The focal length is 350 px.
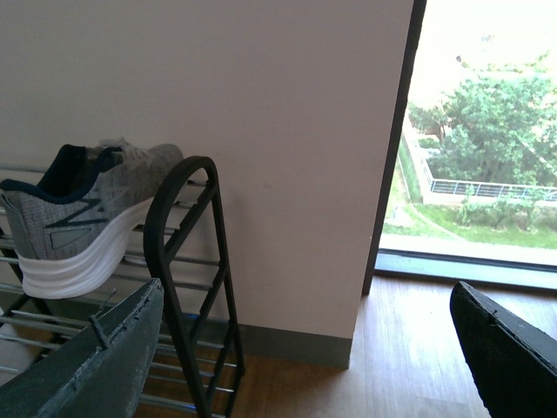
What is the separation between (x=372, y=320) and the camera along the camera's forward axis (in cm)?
93.0

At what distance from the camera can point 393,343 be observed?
872mm

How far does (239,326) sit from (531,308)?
832 mm

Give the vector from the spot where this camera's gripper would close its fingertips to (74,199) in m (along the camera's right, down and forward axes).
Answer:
(-0.189, -0.034, 0.205)

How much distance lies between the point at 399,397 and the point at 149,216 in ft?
2.291

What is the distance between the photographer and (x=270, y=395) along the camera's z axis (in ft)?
2.500

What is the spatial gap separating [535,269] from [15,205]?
128.8 centimetres

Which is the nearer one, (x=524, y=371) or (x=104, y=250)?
(x=524, y=371)

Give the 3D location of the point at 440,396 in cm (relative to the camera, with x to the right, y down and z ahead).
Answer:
(36.1, 40.8, 76.3)

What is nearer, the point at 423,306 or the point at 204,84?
the point at 204,84

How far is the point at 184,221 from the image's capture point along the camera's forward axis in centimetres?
44.2

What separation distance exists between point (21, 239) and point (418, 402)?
0.802m

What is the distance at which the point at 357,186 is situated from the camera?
1.768 feet

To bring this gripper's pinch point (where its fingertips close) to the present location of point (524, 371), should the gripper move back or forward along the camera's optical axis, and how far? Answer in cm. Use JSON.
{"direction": "back", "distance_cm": 2.8}

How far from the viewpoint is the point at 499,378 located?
0.080 metres

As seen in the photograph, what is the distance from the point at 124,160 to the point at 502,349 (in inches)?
14.33

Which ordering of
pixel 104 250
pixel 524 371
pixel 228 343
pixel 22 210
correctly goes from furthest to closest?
pixel 228 343
pixel 104 250
pixel 22 210
pixel 524 371

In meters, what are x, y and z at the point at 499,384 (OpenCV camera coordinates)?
(0.052, 0.040, 0.080)

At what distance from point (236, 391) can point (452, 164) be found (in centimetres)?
77.9

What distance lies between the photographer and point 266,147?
517 mm

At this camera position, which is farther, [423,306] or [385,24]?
[423,306]

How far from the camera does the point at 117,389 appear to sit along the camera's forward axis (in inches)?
3.00

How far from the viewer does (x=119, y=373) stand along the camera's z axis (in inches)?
3.01

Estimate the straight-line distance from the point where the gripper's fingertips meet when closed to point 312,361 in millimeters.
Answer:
801

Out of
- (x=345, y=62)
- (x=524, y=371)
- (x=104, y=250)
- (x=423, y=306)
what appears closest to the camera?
(x=524, y=371)

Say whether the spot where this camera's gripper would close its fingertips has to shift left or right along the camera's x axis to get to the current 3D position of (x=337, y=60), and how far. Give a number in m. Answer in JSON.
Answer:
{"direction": "right", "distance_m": 0.068}

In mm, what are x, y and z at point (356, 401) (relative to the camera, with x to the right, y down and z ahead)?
(170, 413, 752)
